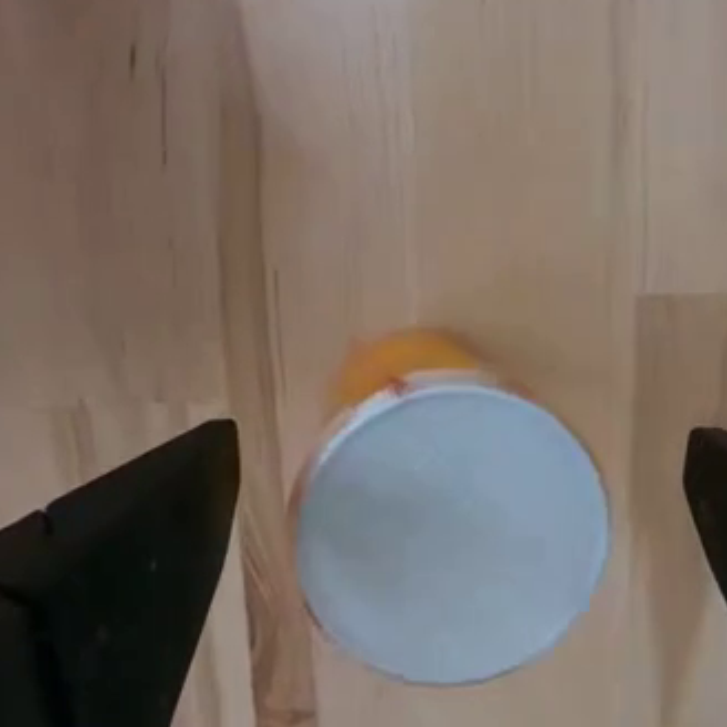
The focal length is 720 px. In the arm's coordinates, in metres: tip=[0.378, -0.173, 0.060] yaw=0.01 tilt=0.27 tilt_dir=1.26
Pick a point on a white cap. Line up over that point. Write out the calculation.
White cap: at (451, 530)
Going straight down, the gripper lands at: (474, 464)
Offset right in the picture ≈ -0.004 m
Offset up in the picture ≈ -0.008 m
Picture right, in the arm's axes = (cos(yaw), sin(yaw)) = (cos(0.01), sin(0.01)) = (1.000, 0.010)
Picture up, in the arm's axes = (-sin(yaw), cos(yaw)) = (-0.010, 1.000)
Move = offset right * picture right + offset up * picture up = -0.004 * (1.000, 0.010) + (-0.008) * (-0.010, 1.000) = (-0.004, -0.008) m
New position = tip + move = (0.378, -0.173) + (-0.004, -0.008) = (0.374, -0.181) m
Distance to move = sqrt((-0.004)^2 + (-0.008)^2) = 0.009 m
Lined up before moving (within 0.02 m)? 0.009 < 0.02, so yes
